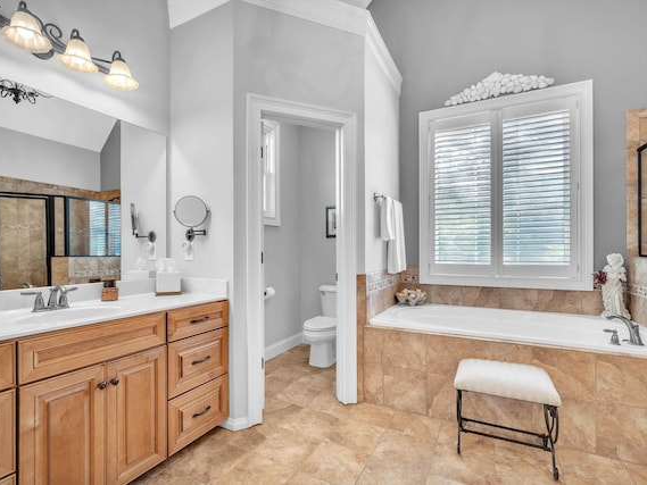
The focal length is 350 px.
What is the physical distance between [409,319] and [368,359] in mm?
473

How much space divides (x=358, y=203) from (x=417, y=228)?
3.45ft

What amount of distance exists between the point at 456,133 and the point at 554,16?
1.16 m

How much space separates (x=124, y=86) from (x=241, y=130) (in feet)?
2.26

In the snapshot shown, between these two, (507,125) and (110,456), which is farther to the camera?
(507,125)

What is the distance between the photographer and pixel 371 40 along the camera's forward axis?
2.65 m

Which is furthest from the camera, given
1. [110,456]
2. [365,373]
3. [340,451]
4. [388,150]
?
[388,150]

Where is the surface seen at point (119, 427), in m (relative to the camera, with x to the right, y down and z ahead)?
(-0.92, 0.83, 1.55)

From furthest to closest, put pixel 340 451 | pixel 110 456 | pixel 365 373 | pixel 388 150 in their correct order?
pixel 388 150 > pixel 365 373 > pixel 340 451 > pixel 110 456

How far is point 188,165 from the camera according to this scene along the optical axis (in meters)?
2.32

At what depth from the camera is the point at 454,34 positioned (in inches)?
127

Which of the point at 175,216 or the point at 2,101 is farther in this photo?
the point at 175,216

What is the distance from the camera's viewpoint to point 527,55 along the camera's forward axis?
9.75 feet

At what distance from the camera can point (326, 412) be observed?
2.39 m

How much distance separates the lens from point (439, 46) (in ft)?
10.8

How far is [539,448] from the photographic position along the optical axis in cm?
188

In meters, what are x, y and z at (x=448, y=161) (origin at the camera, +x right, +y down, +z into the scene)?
(1.15, -0.74, 3.19)

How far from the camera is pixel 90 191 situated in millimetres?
2000

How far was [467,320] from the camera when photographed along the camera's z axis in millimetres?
2846

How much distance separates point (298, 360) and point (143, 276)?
69.1 inches

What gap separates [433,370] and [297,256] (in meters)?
2.04

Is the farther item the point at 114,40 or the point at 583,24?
the point at 583,24

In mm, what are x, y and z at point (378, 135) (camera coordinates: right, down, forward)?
(442, -868, 2812)
